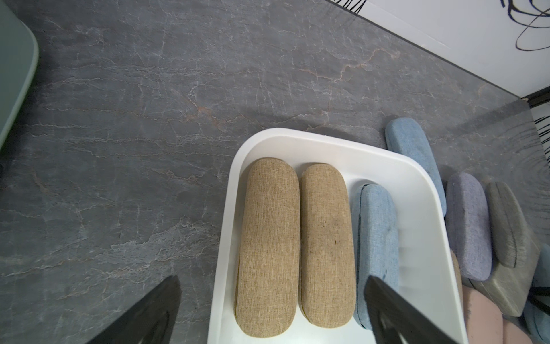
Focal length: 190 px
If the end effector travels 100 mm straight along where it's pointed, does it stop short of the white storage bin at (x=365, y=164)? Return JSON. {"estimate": true}
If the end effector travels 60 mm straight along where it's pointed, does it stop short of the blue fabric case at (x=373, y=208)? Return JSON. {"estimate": true}
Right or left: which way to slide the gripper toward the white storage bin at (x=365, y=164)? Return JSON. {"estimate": "right"}
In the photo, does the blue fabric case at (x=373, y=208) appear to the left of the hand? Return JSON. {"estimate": false}
